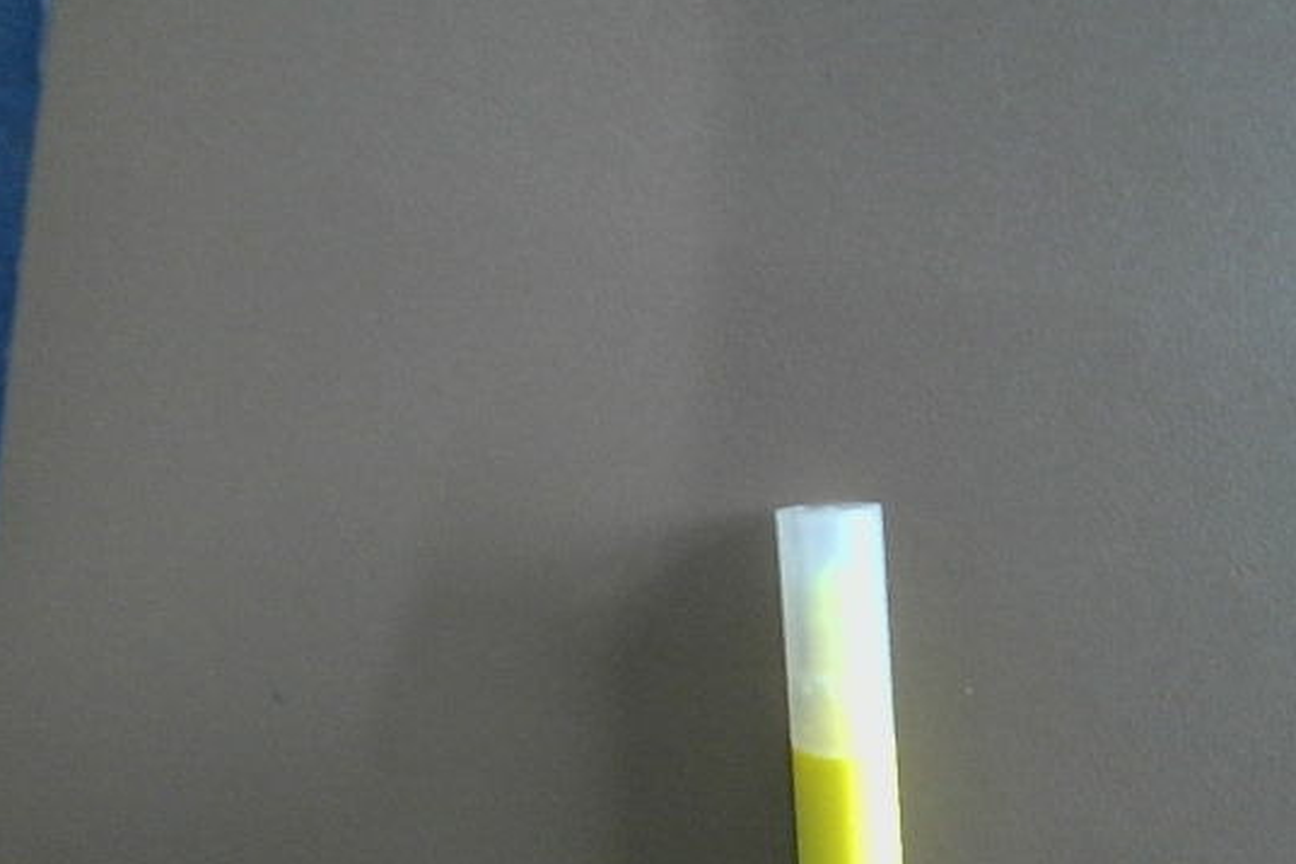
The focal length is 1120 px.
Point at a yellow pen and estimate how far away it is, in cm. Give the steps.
Position in the image: (831, 544)
Endpoints: (796, 796), (897, 790)
Size in the image = sqrt((897 - 796)**2 + (796 - 790)**2) = 101 px
Actual size ~ 1.5 cm
Depth = focal length * actual size / size in the image = 1120 * 1.5 / 101 = 16.6 cm
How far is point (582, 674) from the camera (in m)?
0.172
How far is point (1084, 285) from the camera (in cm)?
16.9
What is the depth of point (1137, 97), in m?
0.168
